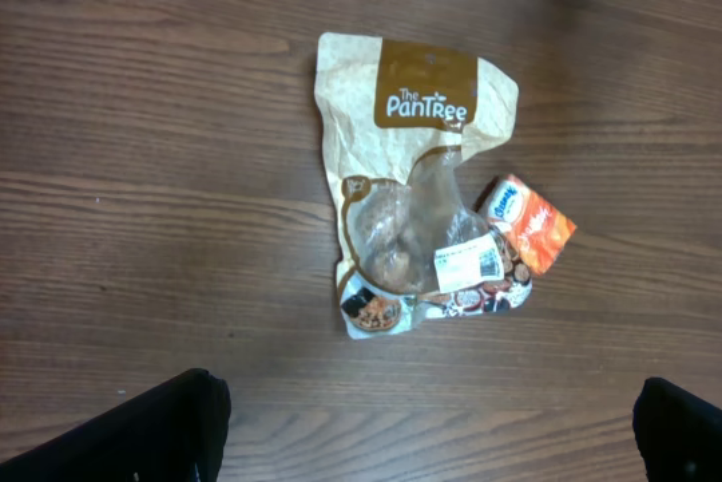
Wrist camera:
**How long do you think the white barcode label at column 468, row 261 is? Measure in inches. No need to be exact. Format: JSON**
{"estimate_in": 2}

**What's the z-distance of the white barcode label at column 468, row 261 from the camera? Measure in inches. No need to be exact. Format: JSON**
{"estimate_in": 12}

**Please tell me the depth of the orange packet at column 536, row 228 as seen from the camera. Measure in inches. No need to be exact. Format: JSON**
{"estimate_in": 14}

